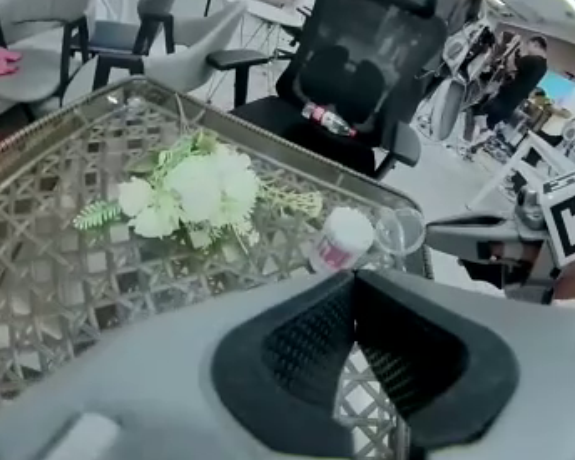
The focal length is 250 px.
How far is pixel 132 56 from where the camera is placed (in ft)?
1.64

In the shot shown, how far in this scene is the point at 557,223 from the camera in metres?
0.14

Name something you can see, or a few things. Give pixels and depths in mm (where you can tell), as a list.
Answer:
- glass-topped wicker table (5, 276)
- small white cotton swab container (341, 241): 260 mm
- clear round lid (401, 231)

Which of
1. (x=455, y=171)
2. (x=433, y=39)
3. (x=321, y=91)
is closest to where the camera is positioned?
(x=433, y=39)

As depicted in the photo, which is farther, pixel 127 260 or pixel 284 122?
pixel 284 122

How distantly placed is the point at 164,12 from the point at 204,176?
104.1cm

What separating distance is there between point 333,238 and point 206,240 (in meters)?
0.15

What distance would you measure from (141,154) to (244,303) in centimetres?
34.9

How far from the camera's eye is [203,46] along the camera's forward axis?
55.5 cm

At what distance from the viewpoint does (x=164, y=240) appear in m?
0.30

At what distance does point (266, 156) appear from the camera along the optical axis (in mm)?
424

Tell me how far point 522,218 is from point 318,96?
0.86 m

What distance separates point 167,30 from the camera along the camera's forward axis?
2.534 ft

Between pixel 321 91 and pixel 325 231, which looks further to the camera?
pixel 321 91

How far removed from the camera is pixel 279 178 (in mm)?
406

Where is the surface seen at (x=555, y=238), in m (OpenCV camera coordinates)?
(0.220, 0.027, 0.145)

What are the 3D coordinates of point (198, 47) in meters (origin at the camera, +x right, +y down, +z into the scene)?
(-0.264, -0.452, 0.552)

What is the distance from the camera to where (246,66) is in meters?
0.66
